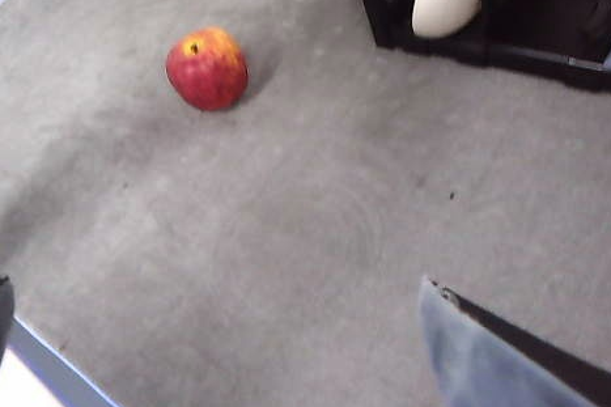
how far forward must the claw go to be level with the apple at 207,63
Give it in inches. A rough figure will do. 16 inches.
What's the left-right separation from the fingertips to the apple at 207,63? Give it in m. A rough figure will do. Left: 0.02 metres.
